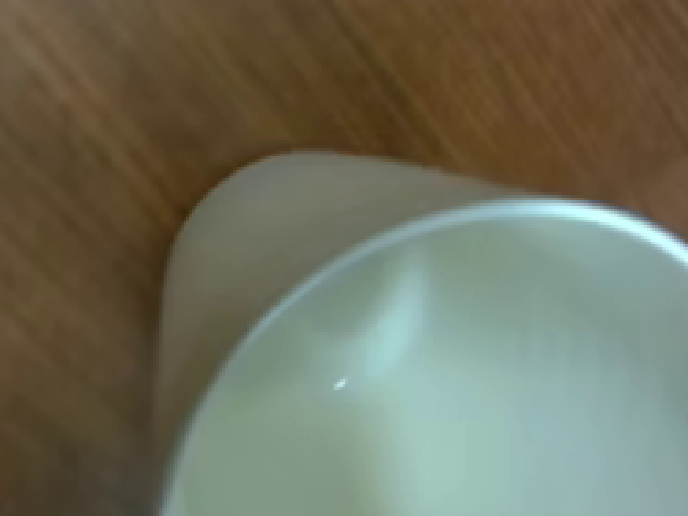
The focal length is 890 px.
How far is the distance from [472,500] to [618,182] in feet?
0.274

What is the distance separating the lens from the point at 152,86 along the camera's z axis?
0.170m

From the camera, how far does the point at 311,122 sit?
0.597 ft

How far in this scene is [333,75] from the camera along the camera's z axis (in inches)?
7.11

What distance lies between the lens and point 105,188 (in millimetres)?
173

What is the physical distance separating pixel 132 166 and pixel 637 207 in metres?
0.110

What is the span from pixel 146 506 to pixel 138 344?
4.0 cm

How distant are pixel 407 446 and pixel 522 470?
0.99 inches

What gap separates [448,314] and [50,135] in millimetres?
84

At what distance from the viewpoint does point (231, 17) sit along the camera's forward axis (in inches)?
6.74

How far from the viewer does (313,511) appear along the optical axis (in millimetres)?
162

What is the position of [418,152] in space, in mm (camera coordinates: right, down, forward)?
(14, -21, 191)

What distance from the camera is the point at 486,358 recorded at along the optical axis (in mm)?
168

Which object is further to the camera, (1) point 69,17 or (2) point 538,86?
(2) point 538,86

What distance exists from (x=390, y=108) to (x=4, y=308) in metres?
0.088

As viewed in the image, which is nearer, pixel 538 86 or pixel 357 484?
pixel 357 484

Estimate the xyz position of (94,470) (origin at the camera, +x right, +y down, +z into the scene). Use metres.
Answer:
(-0.055, 0.047, 0.190)

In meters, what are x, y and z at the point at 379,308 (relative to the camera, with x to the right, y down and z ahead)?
(0.006, 0.011, 0.188)

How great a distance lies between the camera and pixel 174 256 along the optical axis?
6.77 inches

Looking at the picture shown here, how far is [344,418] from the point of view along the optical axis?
0.184 metres
